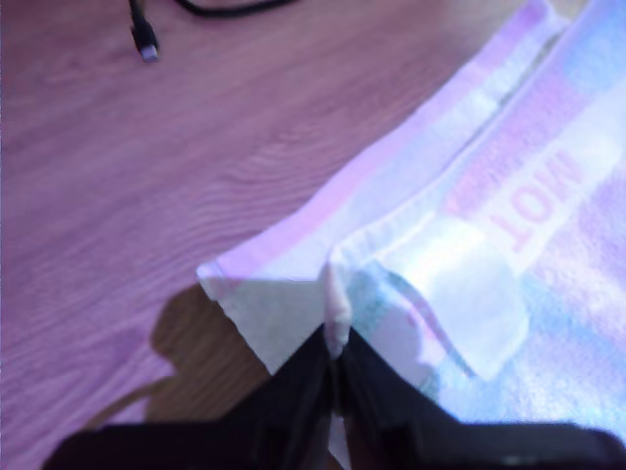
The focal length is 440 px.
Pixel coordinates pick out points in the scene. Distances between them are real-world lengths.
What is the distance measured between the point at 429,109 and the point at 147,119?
14.0cm

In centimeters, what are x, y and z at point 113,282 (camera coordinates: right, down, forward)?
(-8.4, 1.7, 18.0)

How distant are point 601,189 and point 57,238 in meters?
0.231

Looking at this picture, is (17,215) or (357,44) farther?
(357,44)

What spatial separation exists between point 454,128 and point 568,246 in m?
0.072

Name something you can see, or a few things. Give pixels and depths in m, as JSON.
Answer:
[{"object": "white label", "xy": [460, 295], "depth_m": 0.160}]

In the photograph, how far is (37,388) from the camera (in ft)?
0.530

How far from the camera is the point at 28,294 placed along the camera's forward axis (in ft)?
0.588

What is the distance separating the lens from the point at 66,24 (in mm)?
260

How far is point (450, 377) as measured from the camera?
0.149 m

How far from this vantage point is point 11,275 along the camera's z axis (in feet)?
0.603

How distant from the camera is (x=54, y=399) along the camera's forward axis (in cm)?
15.9

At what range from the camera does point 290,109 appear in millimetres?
222

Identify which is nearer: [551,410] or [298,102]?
[551,410]

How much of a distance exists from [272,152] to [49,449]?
14.5 cm

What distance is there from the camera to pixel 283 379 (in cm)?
9.6

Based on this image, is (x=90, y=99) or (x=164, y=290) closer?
(x=164, y=290)

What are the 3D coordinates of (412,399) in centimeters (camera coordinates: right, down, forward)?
(1.8, 3.1, 8.7)
